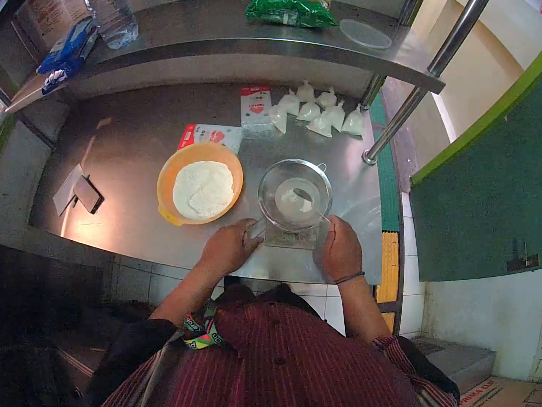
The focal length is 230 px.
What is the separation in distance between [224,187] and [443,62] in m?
0.65

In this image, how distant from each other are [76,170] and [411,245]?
6.356 ft

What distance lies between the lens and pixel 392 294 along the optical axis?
1.26 meters

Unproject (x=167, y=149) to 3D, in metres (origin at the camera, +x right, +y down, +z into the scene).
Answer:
(-0.354, -0.185, 0.697)

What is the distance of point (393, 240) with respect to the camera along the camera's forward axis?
138.6 cm

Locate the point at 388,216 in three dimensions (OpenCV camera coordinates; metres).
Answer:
(0.844, 0.090, 1.470)

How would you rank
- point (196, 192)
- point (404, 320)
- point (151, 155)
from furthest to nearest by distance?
point (404, 320), point (151, 155), point (196, 192)

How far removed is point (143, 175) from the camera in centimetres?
66.7

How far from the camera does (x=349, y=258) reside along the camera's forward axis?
16.64 inches

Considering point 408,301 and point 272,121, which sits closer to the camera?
point 272,121

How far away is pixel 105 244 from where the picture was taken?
0.60 metres

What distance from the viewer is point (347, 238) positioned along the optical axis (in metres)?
0.43

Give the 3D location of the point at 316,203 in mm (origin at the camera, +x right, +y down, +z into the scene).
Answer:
(113, -1, 560)

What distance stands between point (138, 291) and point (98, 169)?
96.5cm

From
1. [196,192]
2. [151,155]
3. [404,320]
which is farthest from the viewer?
[404,320]

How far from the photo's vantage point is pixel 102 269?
1092 mm

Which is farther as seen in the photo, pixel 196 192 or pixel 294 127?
pixel 294 127

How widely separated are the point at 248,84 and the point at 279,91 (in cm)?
11.6

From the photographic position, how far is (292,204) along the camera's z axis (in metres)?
0.56

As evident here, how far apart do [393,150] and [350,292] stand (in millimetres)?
1591

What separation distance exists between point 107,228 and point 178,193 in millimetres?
317

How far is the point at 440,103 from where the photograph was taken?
1.21m
